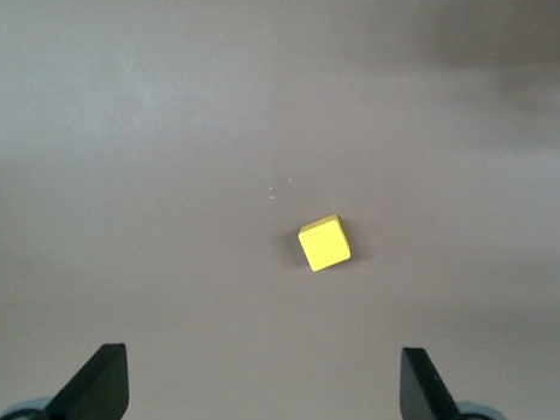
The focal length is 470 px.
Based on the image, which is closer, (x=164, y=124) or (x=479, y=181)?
(x=479, y=181)

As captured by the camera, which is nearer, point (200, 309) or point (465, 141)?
point (465, 141)

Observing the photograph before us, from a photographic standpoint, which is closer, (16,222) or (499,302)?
(499,302)

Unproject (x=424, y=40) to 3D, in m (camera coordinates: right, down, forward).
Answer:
(0.178, -0.210, 0.558)

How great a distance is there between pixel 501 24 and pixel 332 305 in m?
0.410

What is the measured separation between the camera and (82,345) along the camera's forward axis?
67.0 centimetres

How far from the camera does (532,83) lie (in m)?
0.548

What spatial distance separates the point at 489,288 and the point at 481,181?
0.138 metres

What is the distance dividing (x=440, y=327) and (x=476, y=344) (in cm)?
5.1

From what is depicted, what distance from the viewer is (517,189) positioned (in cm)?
56.7

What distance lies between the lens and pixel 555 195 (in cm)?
56.2

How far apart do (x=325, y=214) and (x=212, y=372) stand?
26.8cm

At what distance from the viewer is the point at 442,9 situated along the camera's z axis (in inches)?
21.68

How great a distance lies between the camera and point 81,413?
0.402ft

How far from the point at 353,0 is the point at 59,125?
1.380ft

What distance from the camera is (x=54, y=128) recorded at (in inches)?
24.98

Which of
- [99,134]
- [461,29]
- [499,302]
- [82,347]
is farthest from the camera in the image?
[82,347]

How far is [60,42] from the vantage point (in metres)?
0.618

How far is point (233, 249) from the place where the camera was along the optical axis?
62.4 centimetres

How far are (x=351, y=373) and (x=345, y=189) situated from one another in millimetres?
246

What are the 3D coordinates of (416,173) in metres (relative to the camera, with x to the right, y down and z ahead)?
(0.172, -0.046, 0.581)

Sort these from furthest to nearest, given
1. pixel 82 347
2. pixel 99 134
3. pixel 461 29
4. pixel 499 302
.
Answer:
pixel 82 347 → pixel 99 134 → pixel 499 302 → pixel 461 29

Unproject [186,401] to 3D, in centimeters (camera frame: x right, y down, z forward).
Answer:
(-12.9, 26.5, 66.0)
